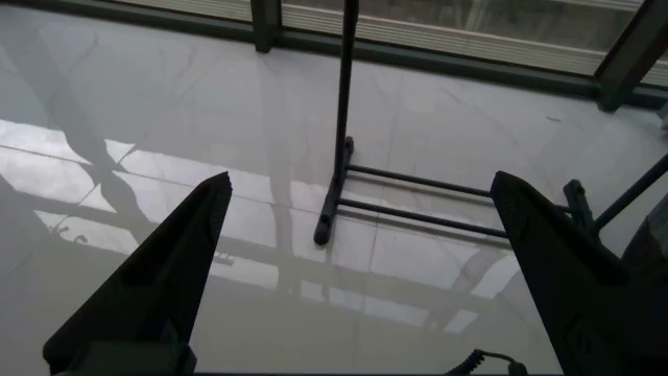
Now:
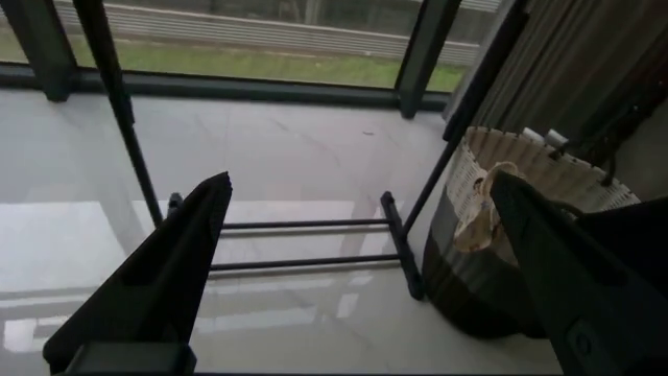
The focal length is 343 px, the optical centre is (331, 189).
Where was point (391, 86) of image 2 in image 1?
[591, 73]
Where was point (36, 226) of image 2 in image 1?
[238, 142]
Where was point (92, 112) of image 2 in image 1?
[286, 64]
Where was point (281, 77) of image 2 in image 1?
[461, 51]
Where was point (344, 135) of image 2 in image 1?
[524, 117]
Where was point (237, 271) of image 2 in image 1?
[398, 218]
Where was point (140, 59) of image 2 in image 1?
[332, 23]
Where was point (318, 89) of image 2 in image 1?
[500, 67]
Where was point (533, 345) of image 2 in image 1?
out of view
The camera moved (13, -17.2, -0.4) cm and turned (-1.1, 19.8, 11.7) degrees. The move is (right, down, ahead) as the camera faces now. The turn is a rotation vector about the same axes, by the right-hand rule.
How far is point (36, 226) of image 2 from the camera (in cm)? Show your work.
Match in image 1: (238, 142)
Lens distortion: small
With the camera's turn undone = (238, 142) rotated by (1.1, -19.8, -11.7) degrees = (81, 163)
Disparity in y = 163 - 226 = -63 px
Pixels from centre = 163 - 189 = -26 px
Depth = (focal length · move down - pixels from centre · move ahead) / disparity = (343 · (-17.2) - (-26) · (-0.4)) / (-63) = (-5899.6 - 10.4) / (-63) = -5910 / (-63) = 93.8 cm
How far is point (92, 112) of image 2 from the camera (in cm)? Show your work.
Match in image 1: (286, 64)
Lens distortion: small
With the camera's turn undone = (286, 64) rotated by (1.1, -19.8, -11.7) degrees = (124, 66)
Disparity in y = 66 - 112 = -46 px
Pixels from centre = 66 - 189 = -123 px
Depth = (focal length · move down - pixels from centre · move ahead) / disparity = (343 · (-17.2) - (-123) · (-0.4)) / (-46) = (-5899.6 - 49.2) / (-46) = -5948.8 / (-46) = 129.3 cm
